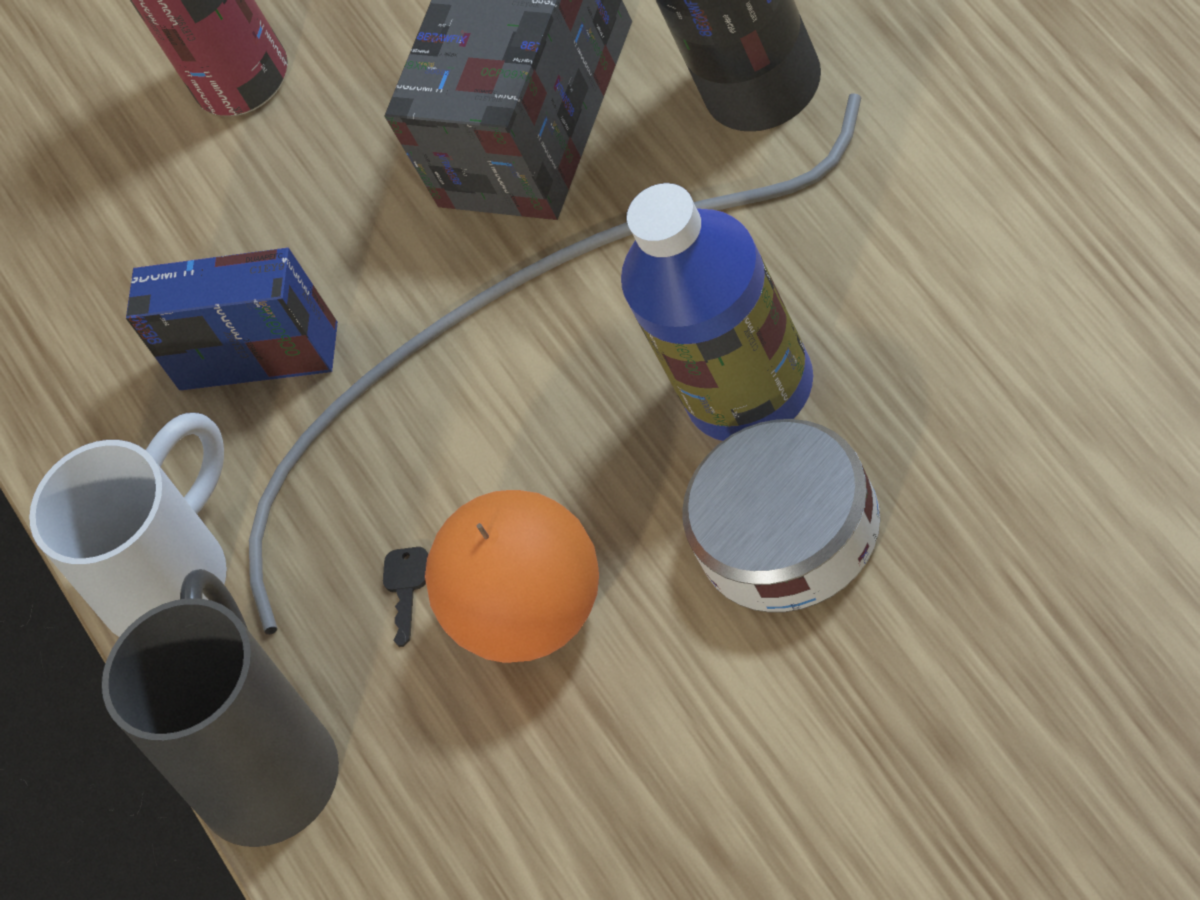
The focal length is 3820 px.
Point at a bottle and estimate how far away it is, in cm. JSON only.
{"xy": [712, 314], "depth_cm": 168.3}
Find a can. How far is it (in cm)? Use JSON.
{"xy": [781, 515], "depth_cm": 169.9}
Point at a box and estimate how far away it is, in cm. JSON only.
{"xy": [505, 99], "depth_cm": 181.3}
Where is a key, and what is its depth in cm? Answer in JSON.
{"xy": [404, 585], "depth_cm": 178.0}
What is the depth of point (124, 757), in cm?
263.3
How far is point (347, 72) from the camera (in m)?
1.960
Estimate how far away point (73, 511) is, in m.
1.802
